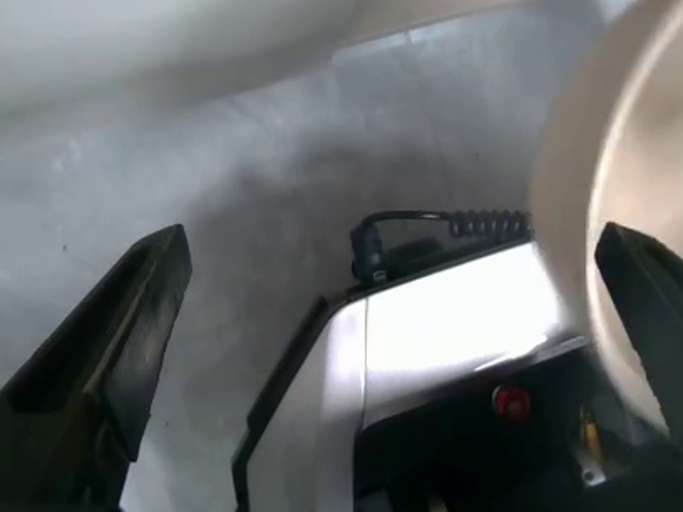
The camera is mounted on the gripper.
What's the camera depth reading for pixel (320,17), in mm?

348

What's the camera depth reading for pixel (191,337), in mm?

636

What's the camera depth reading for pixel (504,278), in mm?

419

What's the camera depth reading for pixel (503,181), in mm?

671

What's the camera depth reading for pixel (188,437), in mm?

650

